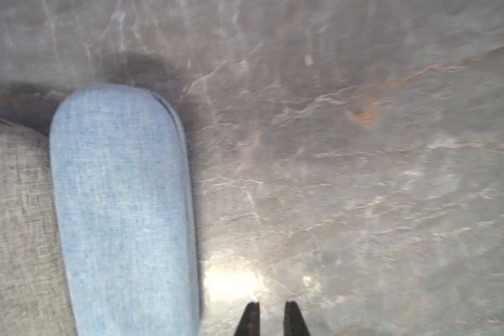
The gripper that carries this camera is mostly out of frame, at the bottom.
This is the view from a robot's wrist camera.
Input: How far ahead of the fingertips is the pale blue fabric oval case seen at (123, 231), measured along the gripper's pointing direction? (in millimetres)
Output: 35 mm
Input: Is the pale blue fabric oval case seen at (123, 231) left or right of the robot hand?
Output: left
